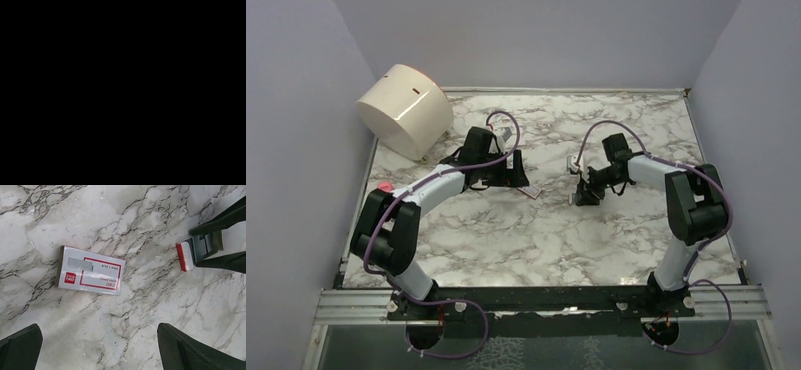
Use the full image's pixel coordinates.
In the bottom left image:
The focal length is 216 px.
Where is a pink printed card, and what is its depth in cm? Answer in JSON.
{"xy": [92, 275], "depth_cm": 20.9}
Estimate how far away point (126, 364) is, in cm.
26.8
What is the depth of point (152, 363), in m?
0.290
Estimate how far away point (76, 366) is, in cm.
23.3
